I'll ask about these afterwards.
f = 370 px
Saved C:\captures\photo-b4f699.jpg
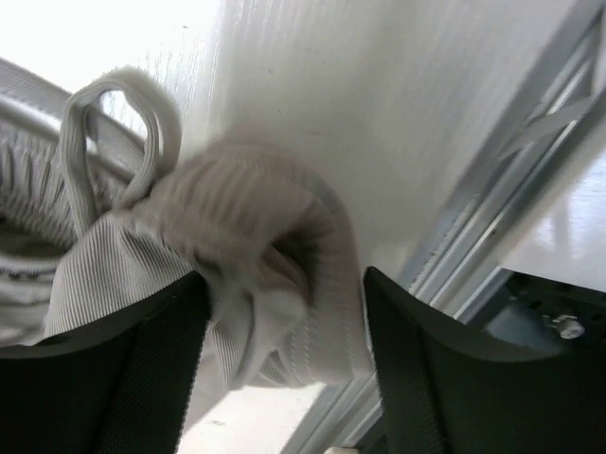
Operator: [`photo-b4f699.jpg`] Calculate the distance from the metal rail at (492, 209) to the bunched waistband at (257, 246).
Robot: around 12.0 cm
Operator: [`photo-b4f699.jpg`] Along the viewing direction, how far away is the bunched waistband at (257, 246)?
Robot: around 12.7 cm
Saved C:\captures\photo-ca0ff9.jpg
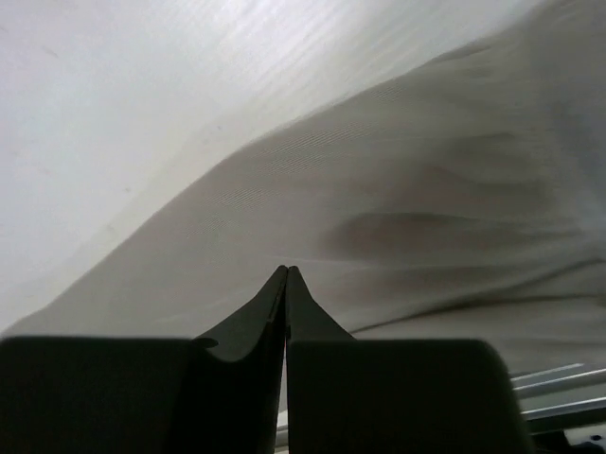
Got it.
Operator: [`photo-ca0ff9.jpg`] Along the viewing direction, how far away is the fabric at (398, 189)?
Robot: around 18.7 cm
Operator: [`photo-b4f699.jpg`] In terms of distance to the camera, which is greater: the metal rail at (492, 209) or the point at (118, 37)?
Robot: the metal rail at (492, 209)
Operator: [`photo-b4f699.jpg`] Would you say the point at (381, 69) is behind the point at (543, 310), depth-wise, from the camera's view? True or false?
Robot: false
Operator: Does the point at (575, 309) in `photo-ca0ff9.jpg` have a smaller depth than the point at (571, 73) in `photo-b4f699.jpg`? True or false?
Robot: false
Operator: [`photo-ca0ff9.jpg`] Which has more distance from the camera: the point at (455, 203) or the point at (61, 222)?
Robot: the point at (61, 222)
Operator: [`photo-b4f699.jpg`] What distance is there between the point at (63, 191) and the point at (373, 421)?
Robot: around 24.7 cm
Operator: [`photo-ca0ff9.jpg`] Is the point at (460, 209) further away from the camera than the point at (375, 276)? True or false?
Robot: false
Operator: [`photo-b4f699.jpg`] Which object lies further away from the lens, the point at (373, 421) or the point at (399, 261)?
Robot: the point at (373, 421)
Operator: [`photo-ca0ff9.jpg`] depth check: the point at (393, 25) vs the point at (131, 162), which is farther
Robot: the point at (131, 162)
